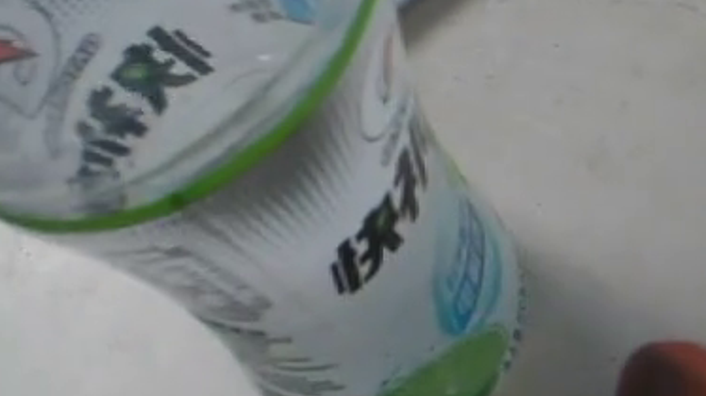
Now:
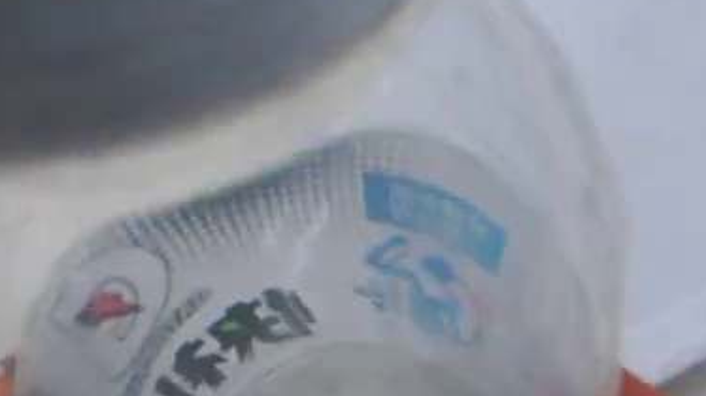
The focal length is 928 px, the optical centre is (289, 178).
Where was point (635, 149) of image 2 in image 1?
out of view
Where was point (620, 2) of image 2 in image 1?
out of view
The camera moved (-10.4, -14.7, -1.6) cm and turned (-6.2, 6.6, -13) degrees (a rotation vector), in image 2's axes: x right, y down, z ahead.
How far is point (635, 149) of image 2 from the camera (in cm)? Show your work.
Match in image 1: out of view, so can't triangulate
Depth ≈ 33.9 cm
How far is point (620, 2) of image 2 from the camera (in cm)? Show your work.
Match in image 1: out of view, so can't triangulate
Depth ≈ 37.1 cm
